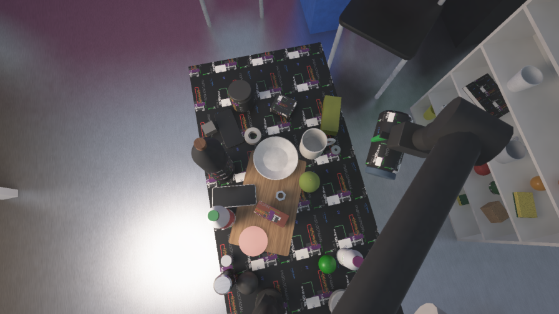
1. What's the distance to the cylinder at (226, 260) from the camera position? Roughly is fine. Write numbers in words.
eighty-eight centimetres
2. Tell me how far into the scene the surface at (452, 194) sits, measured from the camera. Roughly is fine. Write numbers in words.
thirty-two centimetres
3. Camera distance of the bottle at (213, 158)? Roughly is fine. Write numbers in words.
seventy-four centimetres
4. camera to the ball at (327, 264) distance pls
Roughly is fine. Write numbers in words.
eighty-six centimetres
